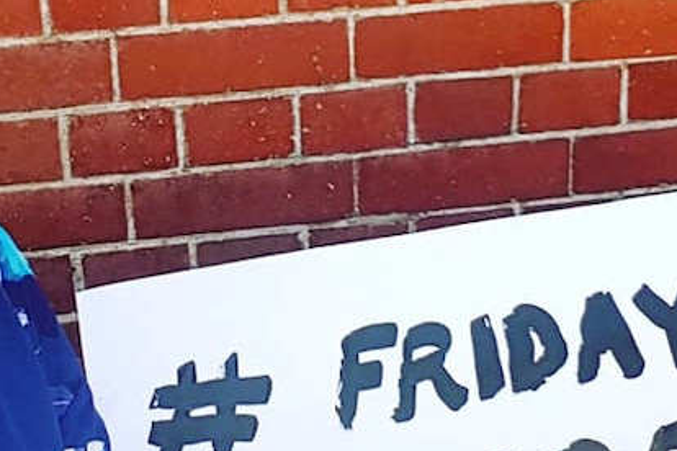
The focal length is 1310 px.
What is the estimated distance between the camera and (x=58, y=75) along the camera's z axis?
1650mm

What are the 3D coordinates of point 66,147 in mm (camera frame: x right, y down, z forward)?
(-352, -101, 1681)

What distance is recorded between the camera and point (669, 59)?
1803 millimetres

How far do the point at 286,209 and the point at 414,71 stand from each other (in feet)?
0.82

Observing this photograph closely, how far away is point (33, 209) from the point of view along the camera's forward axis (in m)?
1.70

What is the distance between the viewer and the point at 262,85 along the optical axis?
1704mm

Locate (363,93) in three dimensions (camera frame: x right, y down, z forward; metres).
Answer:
(0.03, -0.17, 1.73)

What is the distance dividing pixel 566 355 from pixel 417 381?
18 centimetres

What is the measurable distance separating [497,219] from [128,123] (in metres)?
0.49

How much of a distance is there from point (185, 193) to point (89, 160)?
0.44 ft

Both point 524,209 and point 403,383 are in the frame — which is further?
point 524,209

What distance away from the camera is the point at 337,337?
1555 millimetres

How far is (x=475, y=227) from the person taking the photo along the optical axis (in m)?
1.61

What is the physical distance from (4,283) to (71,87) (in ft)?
1.68

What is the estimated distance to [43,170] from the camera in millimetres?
1686

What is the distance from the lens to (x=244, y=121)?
1.72m

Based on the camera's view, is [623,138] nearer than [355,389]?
No

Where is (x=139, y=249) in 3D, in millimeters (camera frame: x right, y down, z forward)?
(-266, 32, 1744)

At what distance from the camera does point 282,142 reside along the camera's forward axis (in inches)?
68.3

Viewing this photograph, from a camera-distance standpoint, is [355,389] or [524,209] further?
[524,209]

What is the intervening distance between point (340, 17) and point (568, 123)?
35cm
